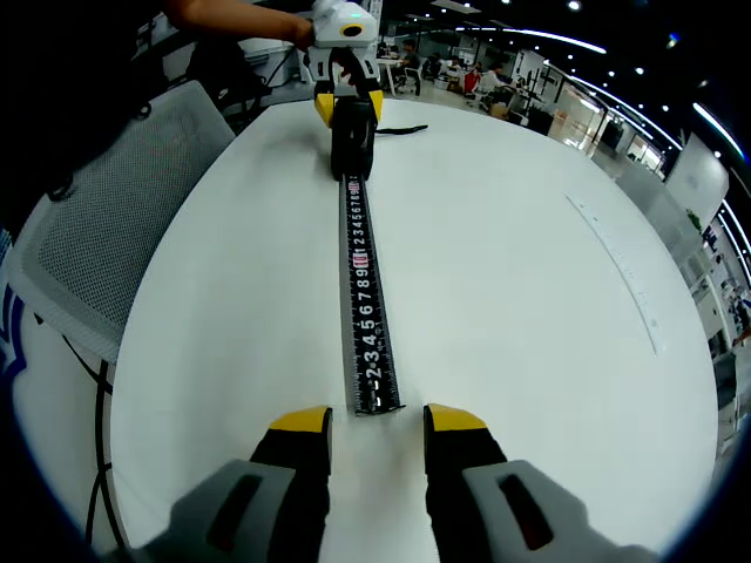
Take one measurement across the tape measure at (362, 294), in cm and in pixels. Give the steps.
Physical size ≈ 2.6 cm
Edges: (342, 298), (382, 291)
Size in the image = √((382 - 342)² + (298 - 291)²) = 41 px
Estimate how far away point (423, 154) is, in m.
0.311
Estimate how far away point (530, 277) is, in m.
0.198
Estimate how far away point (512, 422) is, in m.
0.127
